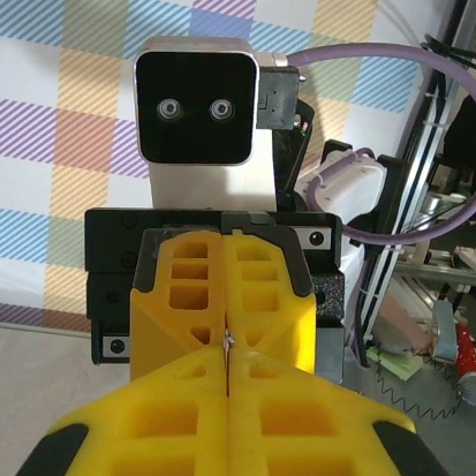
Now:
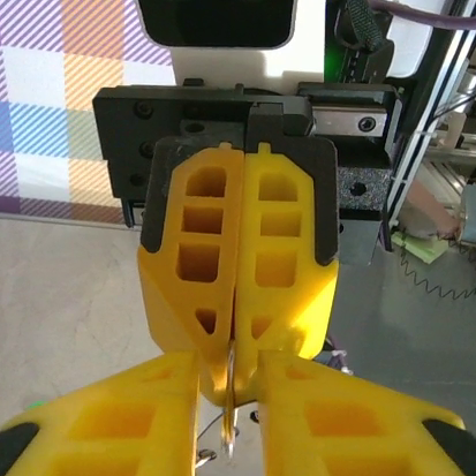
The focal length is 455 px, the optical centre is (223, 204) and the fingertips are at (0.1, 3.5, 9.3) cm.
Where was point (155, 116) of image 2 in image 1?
[138, 226]
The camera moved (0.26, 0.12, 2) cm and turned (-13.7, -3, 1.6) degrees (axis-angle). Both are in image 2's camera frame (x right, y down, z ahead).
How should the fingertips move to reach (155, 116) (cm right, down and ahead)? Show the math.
In image 1: (138, 226)
Lens distortion: small
With the camera's turn undone = (138, 226) rotated by (13.7, 3, -1.6) degrees = (160, 118)
Parallax in x = 160 − 155 = 5 px, too small to triangulate
Depth ≈ 14.6 cm
Right of the camera = (x − centre x) × depth / focal length = (155 − 223) × 14.6 / 455 = -2.2 cm
Down from the camera = (y − centre y) × depth / focal length = (116 − 204) × 14.6 / 455 = -2.8 cm
From the fingertips = (right, down, depth) − fingertips = (-2.2, -2.8, 14.6) − (0.1, 3.5, 9.3) = (-2.3, -6.3, 5.3) cm
Between the fingers? no
